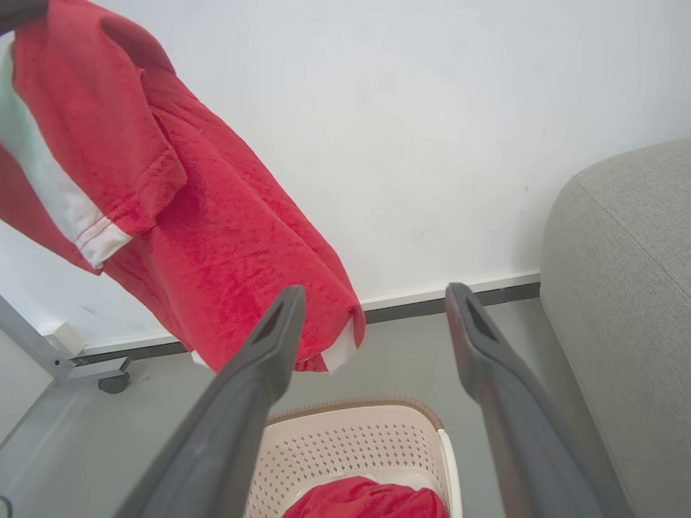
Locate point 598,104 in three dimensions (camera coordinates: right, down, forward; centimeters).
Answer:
(37.7, -23.2, 48.1)

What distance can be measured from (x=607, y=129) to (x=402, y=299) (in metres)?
0.47

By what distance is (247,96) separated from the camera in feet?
1.86

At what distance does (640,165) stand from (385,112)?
0.35 meters

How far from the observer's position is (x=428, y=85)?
1.683ft

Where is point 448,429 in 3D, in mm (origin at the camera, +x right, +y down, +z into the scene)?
(158, 264, 529)

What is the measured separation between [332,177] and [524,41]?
13.86 inches

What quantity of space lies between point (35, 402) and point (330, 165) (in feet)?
2.78

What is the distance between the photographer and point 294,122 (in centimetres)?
57.7

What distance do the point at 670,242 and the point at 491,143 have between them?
1.048 feet

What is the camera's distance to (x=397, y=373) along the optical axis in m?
0.65

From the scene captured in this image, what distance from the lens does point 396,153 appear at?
57.6 cm

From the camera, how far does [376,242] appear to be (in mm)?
675

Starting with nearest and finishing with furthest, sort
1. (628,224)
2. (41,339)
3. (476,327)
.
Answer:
1. (476,327)
2. (628,224)
3. (41,339)

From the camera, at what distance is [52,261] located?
81.9 centimetres

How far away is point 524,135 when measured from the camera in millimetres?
525

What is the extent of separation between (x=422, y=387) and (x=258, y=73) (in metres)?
0.57

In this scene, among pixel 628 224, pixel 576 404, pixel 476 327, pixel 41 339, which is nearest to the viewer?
pixel 476 327

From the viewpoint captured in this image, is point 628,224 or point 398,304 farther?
point 398,304

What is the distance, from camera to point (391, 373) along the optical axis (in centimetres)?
65.8

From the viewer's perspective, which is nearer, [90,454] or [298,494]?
[298,494]

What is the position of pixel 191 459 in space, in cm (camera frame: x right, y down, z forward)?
(-2.7, 3.5, 6.4)

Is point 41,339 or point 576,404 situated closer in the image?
point 576,404
